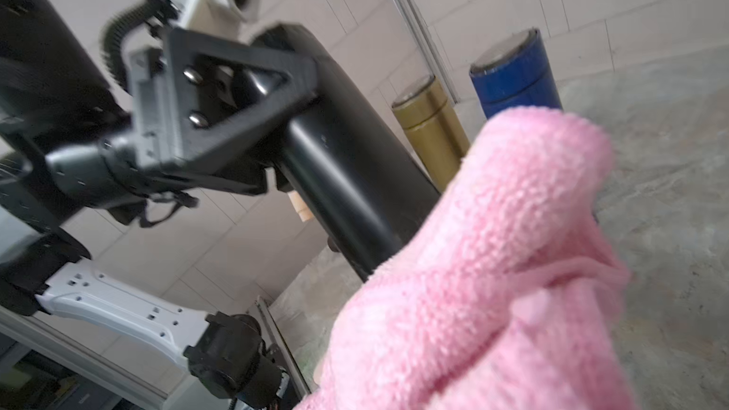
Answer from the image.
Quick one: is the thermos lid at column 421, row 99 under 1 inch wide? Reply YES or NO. NO
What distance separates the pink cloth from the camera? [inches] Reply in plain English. It's 2 inches away.
